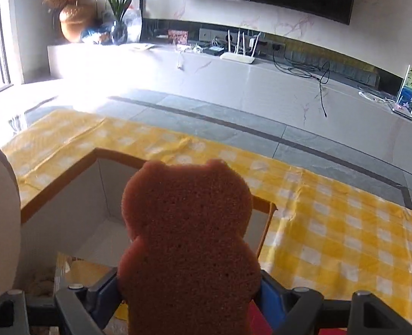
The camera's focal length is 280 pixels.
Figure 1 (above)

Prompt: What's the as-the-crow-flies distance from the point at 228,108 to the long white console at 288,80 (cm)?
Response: Approximately 42 cm

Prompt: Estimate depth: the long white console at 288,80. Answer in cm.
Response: Approximately 151 cm

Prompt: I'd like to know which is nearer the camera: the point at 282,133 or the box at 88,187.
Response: The box at 88,187

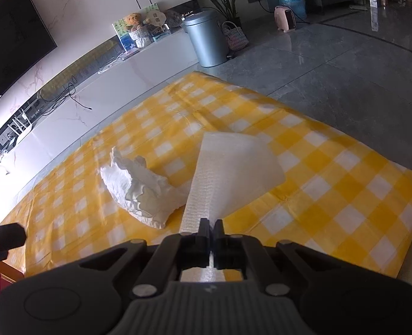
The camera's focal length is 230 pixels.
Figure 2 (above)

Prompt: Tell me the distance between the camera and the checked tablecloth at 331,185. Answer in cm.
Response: Approximately 24 cm

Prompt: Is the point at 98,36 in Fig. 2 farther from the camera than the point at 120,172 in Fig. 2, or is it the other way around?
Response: The point at 98,36 in Fig. 2

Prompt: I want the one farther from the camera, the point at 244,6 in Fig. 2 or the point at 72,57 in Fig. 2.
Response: The point at 244,6 in Fig. 2

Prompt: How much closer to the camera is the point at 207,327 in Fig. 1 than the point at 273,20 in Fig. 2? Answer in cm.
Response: 185 cm

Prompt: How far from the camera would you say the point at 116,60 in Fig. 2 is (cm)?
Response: Approximately 151 cm

